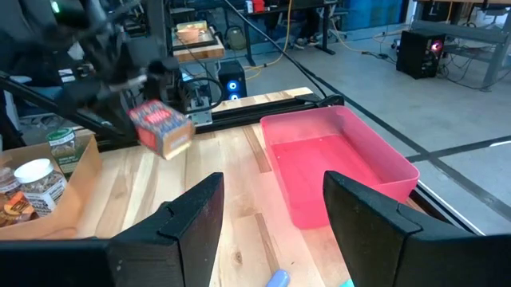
**Question:** I'd like the real length of the jar at 43,182, please. Spell it out.
**Answer:** seven centimetres

**Question:** Which has the larger depth value, the jar at 43,182 or the pink plastic bin?
**Answer:** the pink plastic bin

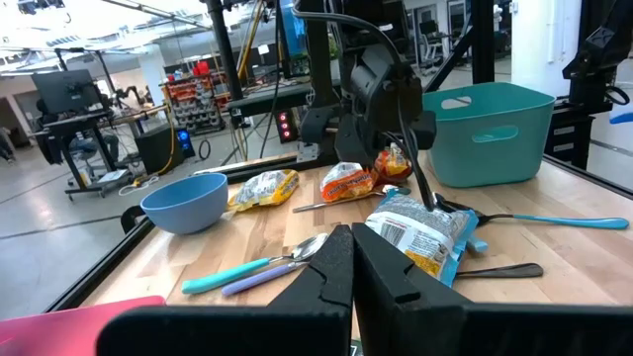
**Question:** I'd like the real length of the packet at 267,189, please. Spell it out.
**Answer:** twelve centimetres

**Question:** Which has the larger depth value, the packet at 267,189 or the monitor at 66,88?
**Answer:** the monitor

